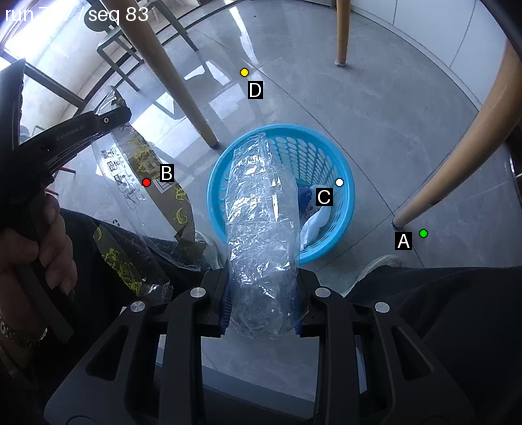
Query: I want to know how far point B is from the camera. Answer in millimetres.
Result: 154
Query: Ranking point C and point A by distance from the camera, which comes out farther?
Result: point A
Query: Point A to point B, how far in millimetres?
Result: 679
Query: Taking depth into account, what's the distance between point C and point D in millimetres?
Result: 697
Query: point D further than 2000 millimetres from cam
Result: no
